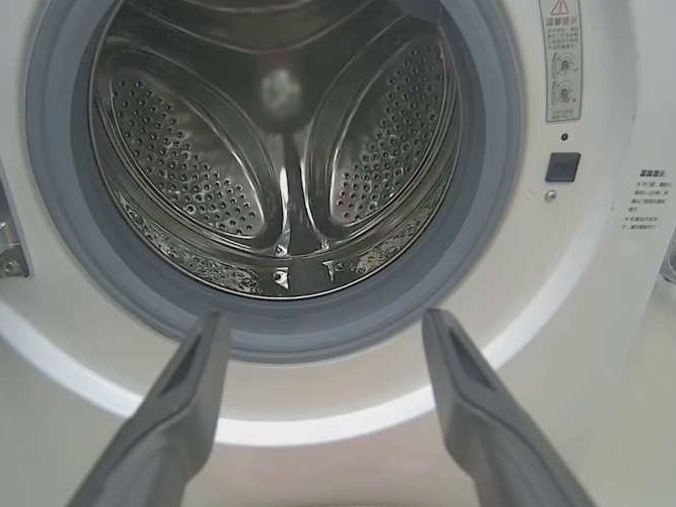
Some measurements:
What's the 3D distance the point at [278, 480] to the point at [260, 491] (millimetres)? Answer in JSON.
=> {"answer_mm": 22}
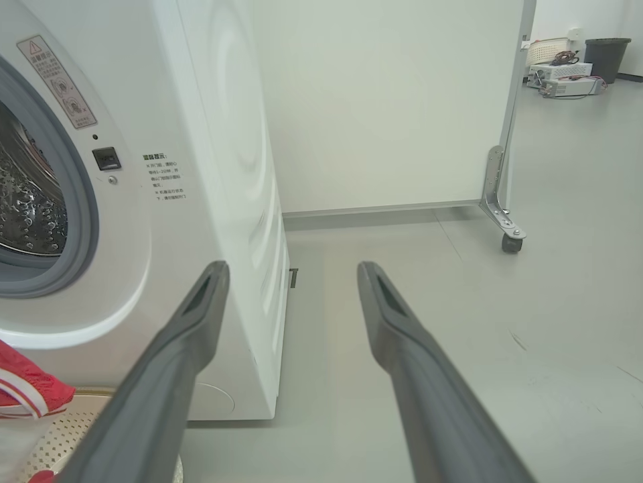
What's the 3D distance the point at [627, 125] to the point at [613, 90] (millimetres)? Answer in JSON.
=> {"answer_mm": 787}
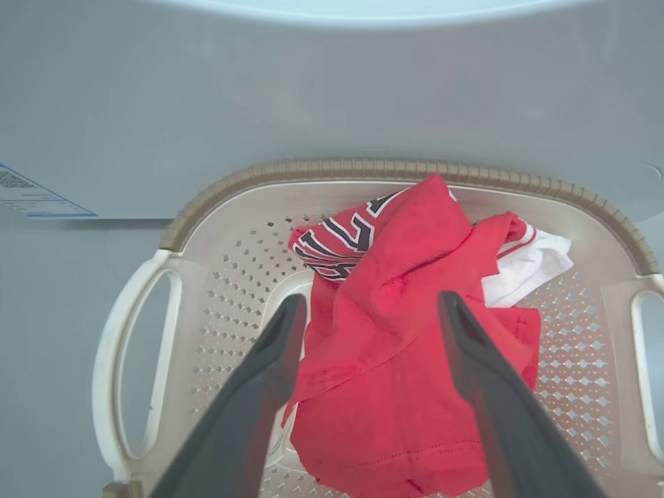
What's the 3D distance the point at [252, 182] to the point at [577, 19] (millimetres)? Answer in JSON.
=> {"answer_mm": 163}
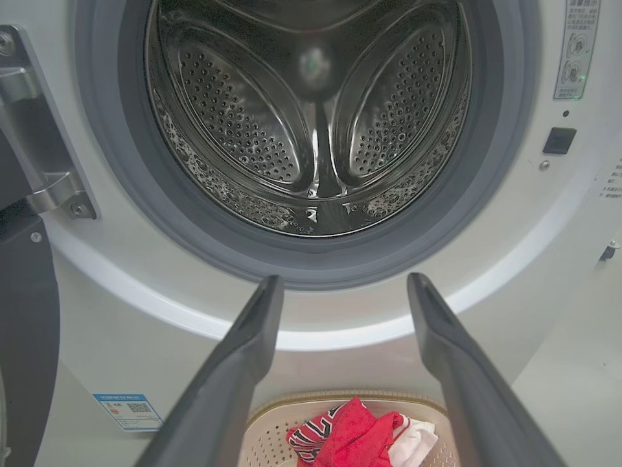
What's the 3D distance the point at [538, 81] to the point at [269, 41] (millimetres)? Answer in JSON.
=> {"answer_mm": 383}
